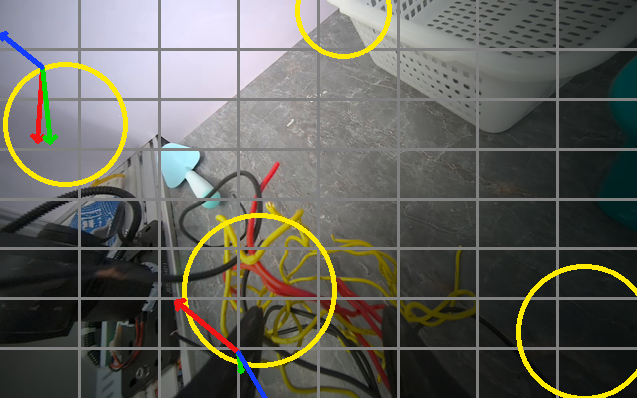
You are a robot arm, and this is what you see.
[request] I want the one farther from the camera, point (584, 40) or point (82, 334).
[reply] point (82, 334)
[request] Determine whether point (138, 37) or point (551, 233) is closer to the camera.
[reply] point (551, 233)
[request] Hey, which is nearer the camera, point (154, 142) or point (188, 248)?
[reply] point (188, 248)
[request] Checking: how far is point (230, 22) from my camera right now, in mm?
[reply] around 411mm
